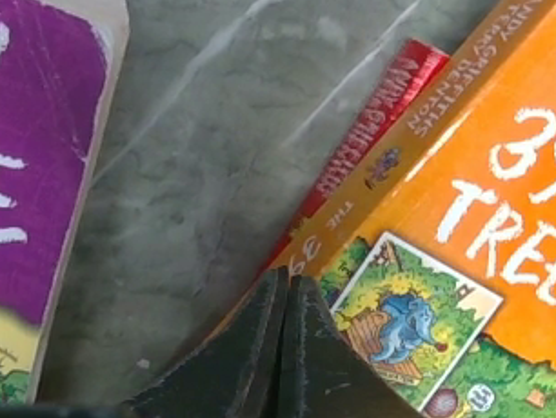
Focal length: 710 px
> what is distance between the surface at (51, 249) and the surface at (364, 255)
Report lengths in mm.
64 mm
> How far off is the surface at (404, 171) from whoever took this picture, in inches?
Estimated at 5.9 in.
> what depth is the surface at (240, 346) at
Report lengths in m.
The depth is 0.101 m.
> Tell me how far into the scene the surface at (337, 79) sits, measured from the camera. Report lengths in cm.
Around 17.5 cm.
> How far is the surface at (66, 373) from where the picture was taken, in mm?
The surface at (66, 373) sits about 185 mm away.
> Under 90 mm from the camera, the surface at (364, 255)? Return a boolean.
false
